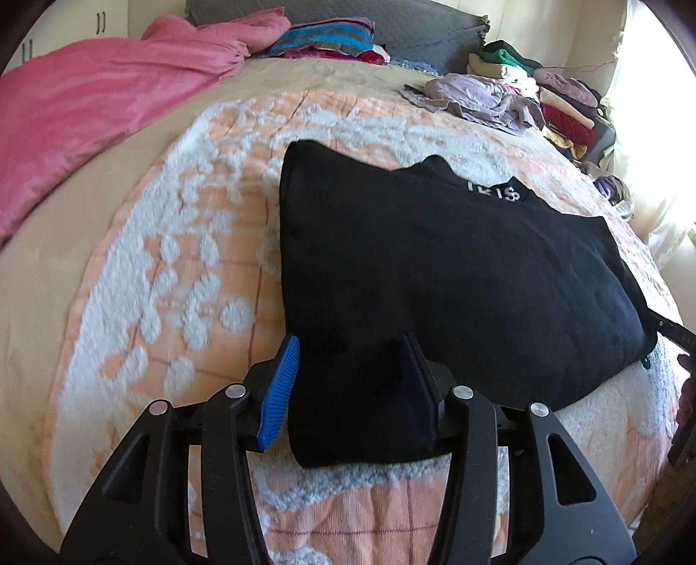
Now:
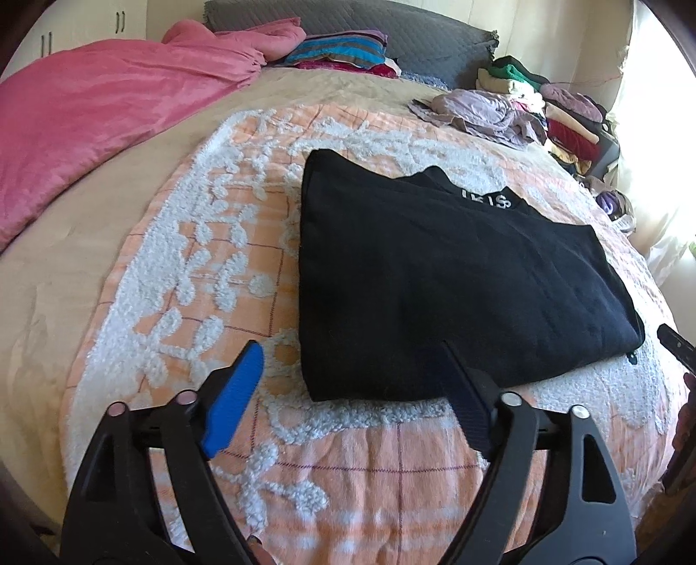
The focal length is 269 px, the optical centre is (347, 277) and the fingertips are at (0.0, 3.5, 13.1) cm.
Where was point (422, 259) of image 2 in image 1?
[427, 271]
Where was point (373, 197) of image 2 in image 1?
[365, 194]
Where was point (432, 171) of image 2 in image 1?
[433, 161]
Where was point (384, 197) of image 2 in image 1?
[378, 194]
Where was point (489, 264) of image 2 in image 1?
[505, 274]
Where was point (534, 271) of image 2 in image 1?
[556, 280]
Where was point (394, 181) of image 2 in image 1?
[390, 174]
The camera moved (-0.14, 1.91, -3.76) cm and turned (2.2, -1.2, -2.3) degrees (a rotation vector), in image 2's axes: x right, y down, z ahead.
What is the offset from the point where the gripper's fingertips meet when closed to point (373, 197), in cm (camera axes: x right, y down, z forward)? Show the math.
Same point in image 1: (365, 194)
Lens distortion: small
With the camera's turn undone = (365, 194) rotated by (-2.2, 1.2, 2.3) degrees = (374, 206)
Shift in y = 206 - 197 = 9 px, too small to triangulate
Estimated depth ≈ 22.7 cm
Right of the camera ≈ 2.3 cm
Down from the camera ≈ -7.0 cm
From the fingertips = (right, down, depth) - fingertips = (2.3, -7.0, 22.7) - (0.0, 3.5, 13.1) = (2.3, -10.5, 9.6) cm
Would closing now pinch that exact spot? no
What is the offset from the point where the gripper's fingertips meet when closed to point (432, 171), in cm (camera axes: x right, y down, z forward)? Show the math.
Same point in image 1: (433, 161)
Lens distortion: too large to triangulate
Estimated depth ≈ 29.2 cm
Right of the camera ≈ 10.1 cm
Down from the camera ≈ -12.6 cm
From the fingertips = (right, down, depth) - fingertips = (10.1, -12.6, 29.2) - (0.0, 3.5, 13.1) = (10.1, -16.1, 16.1) cm
Would closing now pinch that exact spot? no
